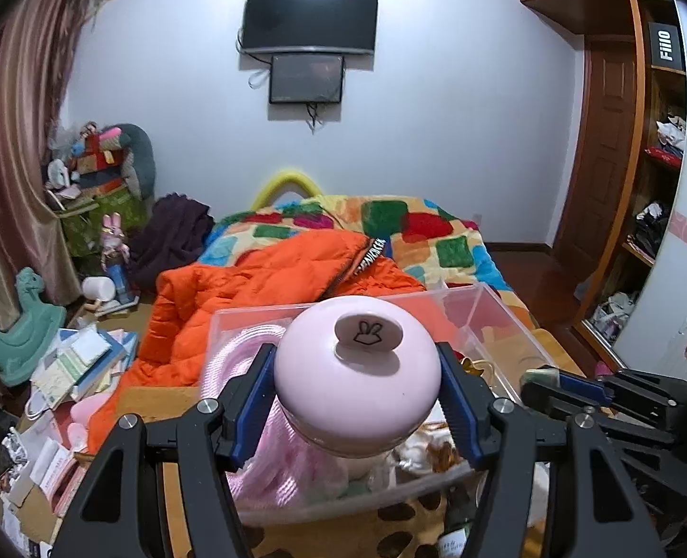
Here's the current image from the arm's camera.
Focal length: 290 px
**What's the z-distance of the round pink gadget at [357, 385] from the camera? Tell me briefly.**
Roughly 0.08 meters.

**At what distance from the camera does pixel [364, 228] appear? Tell me briefly.**
I'd estimate 0.93 meters.

**What is the depth separation between pixel [293, 115] and pixel [583, 269], the farther of the two? Tell me briefly.**
That's about 0.22 meters.

**For this image, determine the depth of pixel [298, 177]. Tell me briefly.**
1.64 meters from the camera.

**Work out which of pixel [302, 139] and pixel [252, 218] is closer to the camera. Tell me briefly.**
Looks like pixel [252, 218].

**How far away does pixel [374, 70] sit from the point where this was shot? Tell me briefly.**
Estimated at 1.35 meters.

**how far is it the round pink gadget at [357, 385] to pixel [298, 177]
Tell me briefly.**
Approximately 1.70 meters.

**Estimate, in the real 3D scene, the distance from pixel [252, 218] to pixel [374, 70]. Tell me briefly.**
Around 1.17 meters, point to point.

